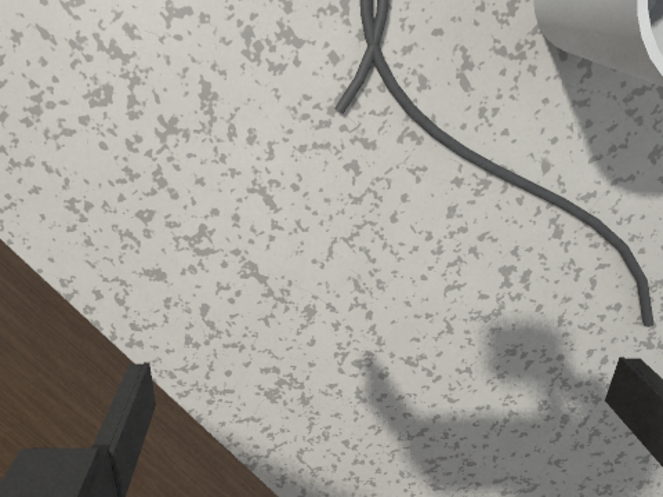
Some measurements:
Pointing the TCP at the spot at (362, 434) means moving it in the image down.
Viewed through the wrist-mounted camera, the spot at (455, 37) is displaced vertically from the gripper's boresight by 68 millimeters up.
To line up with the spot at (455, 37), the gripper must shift right.
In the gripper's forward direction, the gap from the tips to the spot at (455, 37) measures 161 millimeters.
